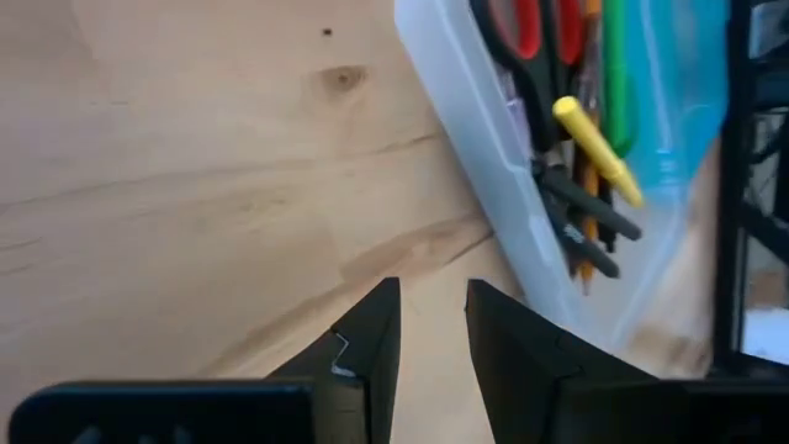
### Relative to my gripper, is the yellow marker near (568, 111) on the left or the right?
Right.

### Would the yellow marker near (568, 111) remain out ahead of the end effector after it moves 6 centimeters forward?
Yes.

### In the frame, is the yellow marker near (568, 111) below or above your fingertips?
Above.

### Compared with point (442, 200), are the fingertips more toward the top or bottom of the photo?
Bottom.

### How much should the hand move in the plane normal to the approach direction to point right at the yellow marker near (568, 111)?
Right by 7.2 centimeters, up by 4.2 centimeters.

